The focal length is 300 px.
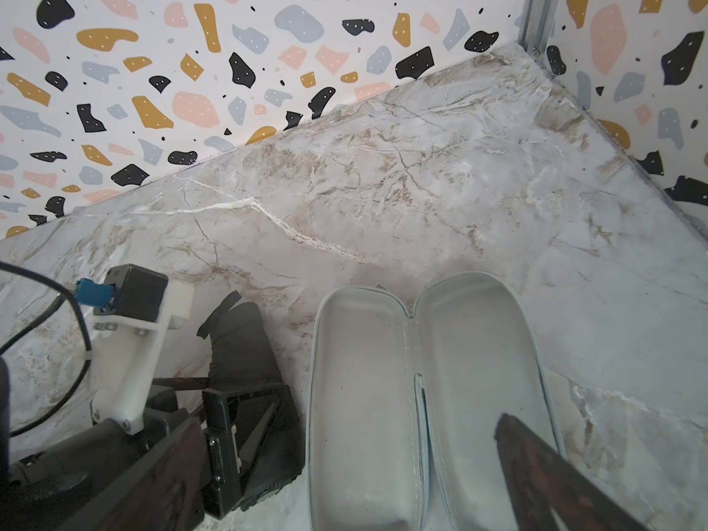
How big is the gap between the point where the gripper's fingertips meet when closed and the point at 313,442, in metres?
0.143

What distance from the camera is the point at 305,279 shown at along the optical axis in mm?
330

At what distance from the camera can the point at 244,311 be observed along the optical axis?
11.84 inches

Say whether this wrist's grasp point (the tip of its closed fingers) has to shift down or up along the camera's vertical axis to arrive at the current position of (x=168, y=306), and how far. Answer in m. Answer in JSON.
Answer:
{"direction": "up", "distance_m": 0.024}

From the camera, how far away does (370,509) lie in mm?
221

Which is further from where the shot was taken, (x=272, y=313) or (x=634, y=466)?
(x=272, y=313)

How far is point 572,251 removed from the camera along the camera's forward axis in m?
0.273

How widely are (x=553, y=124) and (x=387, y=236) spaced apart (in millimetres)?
226

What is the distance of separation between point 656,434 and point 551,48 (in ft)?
1.524

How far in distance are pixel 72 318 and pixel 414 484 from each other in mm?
460

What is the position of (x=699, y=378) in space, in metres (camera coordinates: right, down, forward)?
(0.244, 0.074, 0.213)

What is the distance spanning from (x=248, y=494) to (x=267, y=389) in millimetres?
62

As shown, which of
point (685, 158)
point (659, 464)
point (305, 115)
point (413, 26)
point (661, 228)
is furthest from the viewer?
point (305, 115)

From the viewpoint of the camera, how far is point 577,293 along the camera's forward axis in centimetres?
25.7

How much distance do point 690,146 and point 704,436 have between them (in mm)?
246

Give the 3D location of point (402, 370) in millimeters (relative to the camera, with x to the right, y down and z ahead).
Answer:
(42, 86, 262)

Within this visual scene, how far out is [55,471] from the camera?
145mm

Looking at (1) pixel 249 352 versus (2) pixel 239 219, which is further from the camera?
(2) pixel 239 219

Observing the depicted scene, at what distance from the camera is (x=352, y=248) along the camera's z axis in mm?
334

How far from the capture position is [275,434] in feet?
0.751

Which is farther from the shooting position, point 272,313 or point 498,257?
point 272,313

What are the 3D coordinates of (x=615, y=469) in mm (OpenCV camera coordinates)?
(176, 128, 202)

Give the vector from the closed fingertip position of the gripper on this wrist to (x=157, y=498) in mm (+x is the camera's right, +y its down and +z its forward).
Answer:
(-48, 4, -22)

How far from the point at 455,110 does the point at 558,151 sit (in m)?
0.133

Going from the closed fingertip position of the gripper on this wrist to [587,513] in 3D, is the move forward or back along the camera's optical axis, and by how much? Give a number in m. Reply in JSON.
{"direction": "back", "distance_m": 0.033}

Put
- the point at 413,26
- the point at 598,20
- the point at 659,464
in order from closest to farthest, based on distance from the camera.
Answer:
the point at 659,464, the point at 598,20, the point at 413,26

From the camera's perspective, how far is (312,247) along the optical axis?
0.347 m
